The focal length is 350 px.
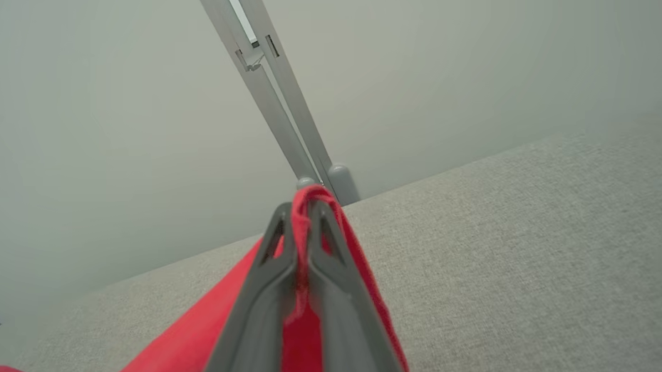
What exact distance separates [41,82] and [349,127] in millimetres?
519

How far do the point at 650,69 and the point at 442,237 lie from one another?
0.552 meters

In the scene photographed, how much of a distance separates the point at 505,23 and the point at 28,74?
74.7 cm

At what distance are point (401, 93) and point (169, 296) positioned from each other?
463 mm

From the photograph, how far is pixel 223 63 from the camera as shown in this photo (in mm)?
540

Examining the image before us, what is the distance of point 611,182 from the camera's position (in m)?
0.307

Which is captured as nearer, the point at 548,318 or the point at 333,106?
the point at 548,318

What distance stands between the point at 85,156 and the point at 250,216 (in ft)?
1.093

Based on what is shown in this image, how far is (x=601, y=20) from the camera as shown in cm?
55.2

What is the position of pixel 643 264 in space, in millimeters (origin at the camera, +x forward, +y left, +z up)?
(247, -203, -51)

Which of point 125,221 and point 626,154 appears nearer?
point 626,154

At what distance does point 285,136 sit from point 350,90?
0.456 ft

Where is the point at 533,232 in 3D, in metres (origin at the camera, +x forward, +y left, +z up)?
(0.292, -0.156, -0.036)

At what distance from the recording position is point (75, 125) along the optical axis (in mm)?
562

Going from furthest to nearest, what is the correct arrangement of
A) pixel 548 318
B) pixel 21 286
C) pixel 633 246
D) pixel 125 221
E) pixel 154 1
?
pixel 21 286
pixel 125 221
pixel 154 1
pixel 633 246
pixel 548 318

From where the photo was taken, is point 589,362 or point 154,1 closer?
point 589,362

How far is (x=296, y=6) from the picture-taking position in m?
0.507

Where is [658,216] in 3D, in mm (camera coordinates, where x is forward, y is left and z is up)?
(270, -233, -22)

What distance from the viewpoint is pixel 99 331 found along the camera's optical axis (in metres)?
0.362

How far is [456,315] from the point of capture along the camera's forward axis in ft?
0.841

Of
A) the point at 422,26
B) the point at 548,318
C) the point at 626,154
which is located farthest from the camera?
the point at 422,26

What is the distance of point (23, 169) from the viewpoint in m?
0.594

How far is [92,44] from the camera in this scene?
1.621 ft
